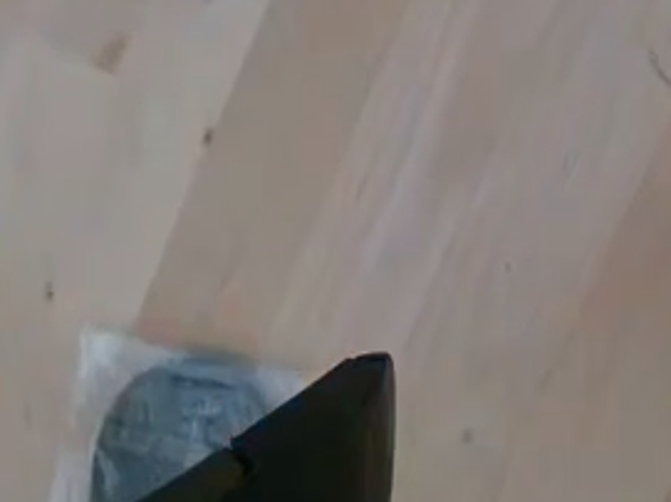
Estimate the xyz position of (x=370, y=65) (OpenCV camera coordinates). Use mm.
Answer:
(12, -62, 267)

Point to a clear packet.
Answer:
(172, 433)

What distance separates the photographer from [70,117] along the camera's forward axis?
1.020 ft

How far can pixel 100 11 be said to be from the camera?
0.306m

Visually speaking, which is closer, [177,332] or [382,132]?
[382,132]

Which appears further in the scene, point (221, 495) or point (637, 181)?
point (637, 181)

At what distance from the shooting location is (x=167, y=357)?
0.967 feet

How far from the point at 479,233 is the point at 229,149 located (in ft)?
0.306

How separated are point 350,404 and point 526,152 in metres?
0.177

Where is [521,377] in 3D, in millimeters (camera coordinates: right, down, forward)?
(59, 40, 248)

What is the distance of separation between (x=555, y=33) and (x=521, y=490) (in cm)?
14.5

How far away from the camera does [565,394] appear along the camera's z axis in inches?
9.54

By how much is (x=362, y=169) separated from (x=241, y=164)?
0.145 ft

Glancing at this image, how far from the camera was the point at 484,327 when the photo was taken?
252 mm

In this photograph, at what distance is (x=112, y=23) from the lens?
304 millimetres

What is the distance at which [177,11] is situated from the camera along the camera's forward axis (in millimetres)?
294

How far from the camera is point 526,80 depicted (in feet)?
0.810

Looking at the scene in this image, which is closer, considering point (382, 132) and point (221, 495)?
point (221, 495)
